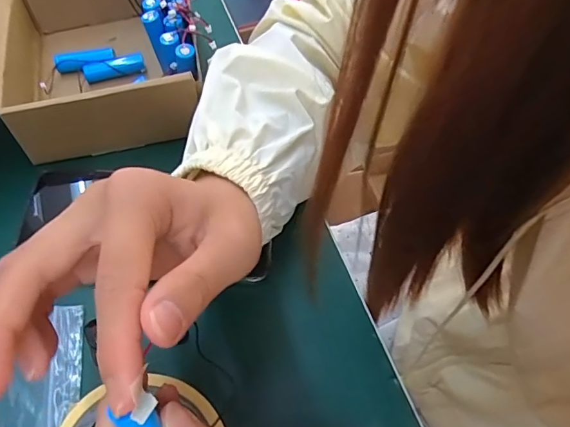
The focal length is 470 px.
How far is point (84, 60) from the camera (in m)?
0.389
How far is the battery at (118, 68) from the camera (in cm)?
39.0
